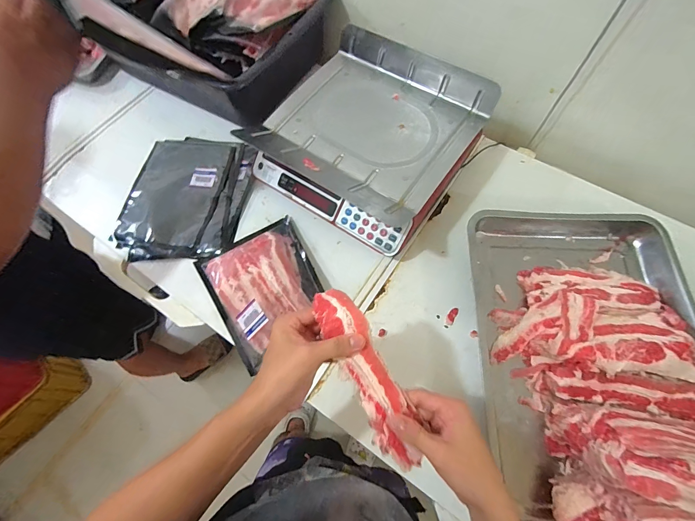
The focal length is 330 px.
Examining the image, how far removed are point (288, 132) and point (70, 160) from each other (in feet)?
1.770

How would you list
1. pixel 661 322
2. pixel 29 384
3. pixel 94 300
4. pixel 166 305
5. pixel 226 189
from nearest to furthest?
pixel 661 322 < pixel 166 305 < pixel 226 189 < pixel 94 300 < pixel 29 384

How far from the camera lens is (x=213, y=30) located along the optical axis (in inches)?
26.63

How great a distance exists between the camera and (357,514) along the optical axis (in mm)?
399

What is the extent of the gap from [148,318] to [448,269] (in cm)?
118.0

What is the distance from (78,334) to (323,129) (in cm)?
108.6

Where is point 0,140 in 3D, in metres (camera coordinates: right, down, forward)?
(-0.410, -0.142, 0.395)

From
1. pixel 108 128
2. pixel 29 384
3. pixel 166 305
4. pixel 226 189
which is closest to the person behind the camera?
pixel 166 305

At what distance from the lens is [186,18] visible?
0.729 m

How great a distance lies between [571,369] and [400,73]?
609mm

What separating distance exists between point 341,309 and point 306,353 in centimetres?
6.2

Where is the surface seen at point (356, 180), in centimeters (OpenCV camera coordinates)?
(1.6, -14.0, 58.8)

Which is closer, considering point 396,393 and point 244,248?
point 396,393

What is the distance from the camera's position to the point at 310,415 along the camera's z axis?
1424 millimetres

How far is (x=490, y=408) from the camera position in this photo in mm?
496

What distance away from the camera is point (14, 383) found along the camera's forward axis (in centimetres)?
123.3

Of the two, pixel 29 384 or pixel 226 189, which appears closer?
pixel 226 189

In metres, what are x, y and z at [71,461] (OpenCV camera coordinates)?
(-1.164, 0.848, 1.410)

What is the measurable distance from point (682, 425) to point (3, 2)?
36.42 inches

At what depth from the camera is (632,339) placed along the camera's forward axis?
500 mm

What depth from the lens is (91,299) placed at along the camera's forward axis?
1.098 m

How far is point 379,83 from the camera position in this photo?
66.9 centimetres

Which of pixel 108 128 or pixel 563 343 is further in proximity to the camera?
pixel 108 128
